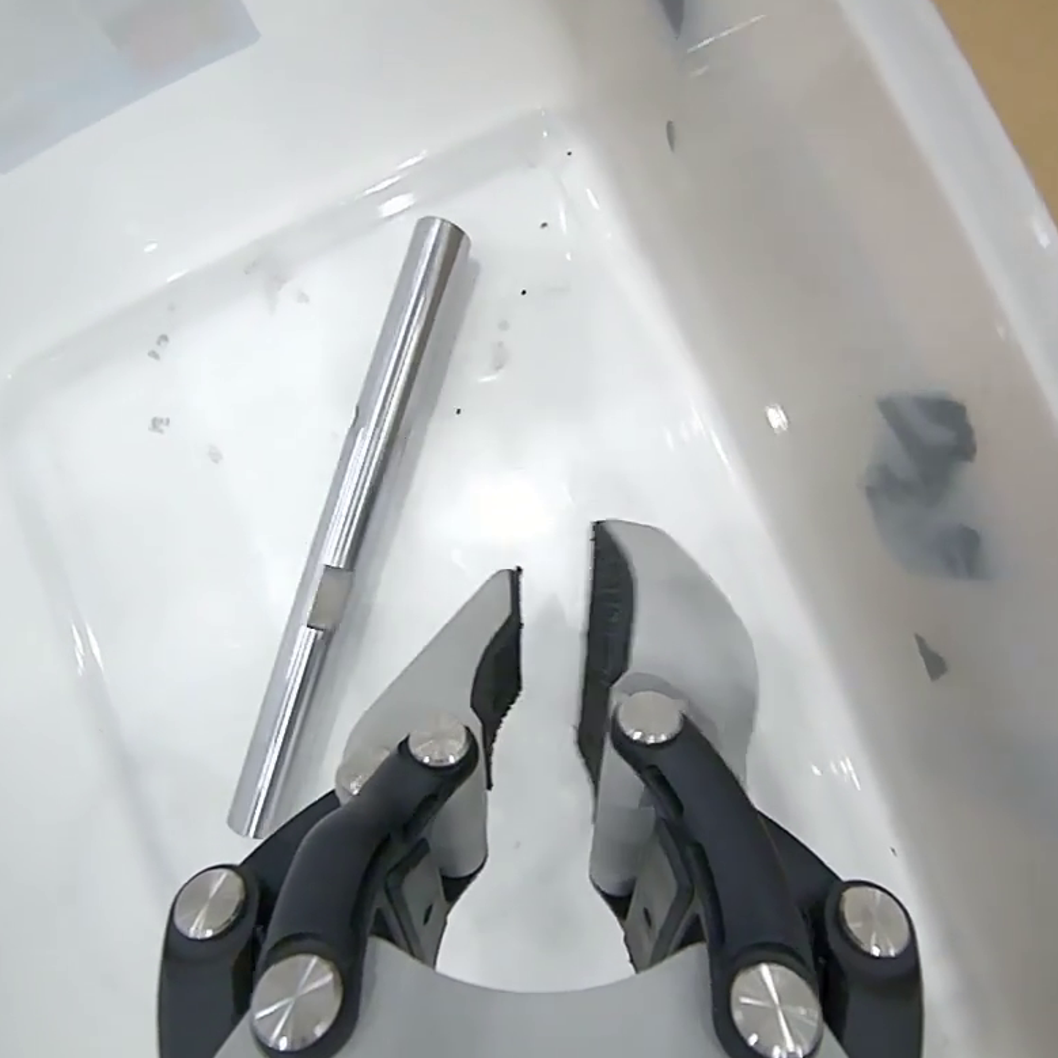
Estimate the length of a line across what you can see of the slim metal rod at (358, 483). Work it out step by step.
Real size ≈ 16.1 cm
Endpoints: (244, 833), (445, 220)
Size in pixels = √((445 - 244)² + (833 - 220)²) = 645 px
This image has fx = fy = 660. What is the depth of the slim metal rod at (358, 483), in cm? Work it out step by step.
Depth = focal length · real size / size in pixels = 660 · 16.1 / 645 = 16.5 cm
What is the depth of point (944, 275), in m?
0.07
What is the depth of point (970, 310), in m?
0.07
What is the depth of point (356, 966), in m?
0.06
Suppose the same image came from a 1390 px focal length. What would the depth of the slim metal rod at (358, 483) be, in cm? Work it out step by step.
Depth = focal length · real size / size in pixels = 1390 · 16.1 / 645 = 34.7 cm
